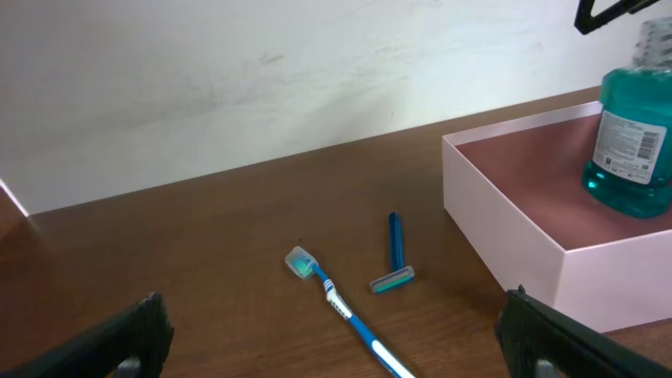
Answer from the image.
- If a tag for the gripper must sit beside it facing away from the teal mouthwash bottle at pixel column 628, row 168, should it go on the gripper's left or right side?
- Left
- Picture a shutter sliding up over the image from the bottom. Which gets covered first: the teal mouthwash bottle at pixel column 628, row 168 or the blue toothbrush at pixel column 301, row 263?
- The blue toothbrush
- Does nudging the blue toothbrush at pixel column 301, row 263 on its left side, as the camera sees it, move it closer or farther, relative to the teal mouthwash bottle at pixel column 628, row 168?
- Closer
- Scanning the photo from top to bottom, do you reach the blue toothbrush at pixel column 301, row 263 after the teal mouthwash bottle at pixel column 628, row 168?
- Yes
